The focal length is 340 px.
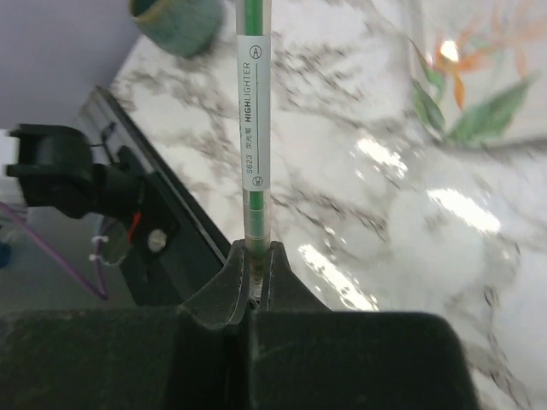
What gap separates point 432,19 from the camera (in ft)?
0.934

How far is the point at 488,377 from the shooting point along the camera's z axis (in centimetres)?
21.3

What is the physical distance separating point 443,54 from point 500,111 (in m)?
0.070

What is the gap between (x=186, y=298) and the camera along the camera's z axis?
36.9 cm

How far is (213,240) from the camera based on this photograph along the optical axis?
1.221 feet

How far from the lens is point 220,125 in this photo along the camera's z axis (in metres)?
0.406

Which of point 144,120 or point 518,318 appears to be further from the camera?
point 144,120

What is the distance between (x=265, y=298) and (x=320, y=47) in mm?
329

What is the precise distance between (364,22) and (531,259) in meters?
0.255

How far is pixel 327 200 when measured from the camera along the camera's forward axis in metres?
0.305

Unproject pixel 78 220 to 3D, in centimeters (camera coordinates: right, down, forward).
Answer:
(-32.1, 2.3, 54.1)

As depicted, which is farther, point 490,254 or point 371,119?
point 371,119

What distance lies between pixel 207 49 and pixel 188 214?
232mm

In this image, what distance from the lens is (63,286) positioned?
52.1 centimetres

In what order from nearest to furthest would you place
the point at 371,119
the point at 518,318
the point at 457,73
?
the point at 518,318 < the point at 457,73 < the point at 371,119

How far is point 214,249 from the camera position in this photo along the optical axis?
0.368 m

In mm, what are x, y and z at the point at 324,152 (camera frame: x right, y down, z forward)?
(46, -52, 318)
